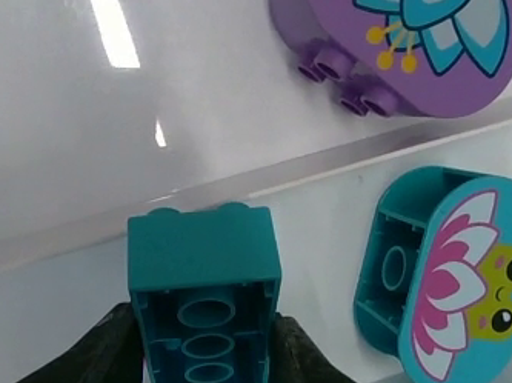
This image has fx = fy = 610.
Scanning the photo bottom row first and moving up, which gets encountered earlier, the small teal lego @ <454, 260> or the purple rounded lego @ <389, 9>?
Answer: the small teal lego
Would you be wrong to say the small teal lego @ <454, 260> is in neither the centre nor the left of the picture?
Answer: no
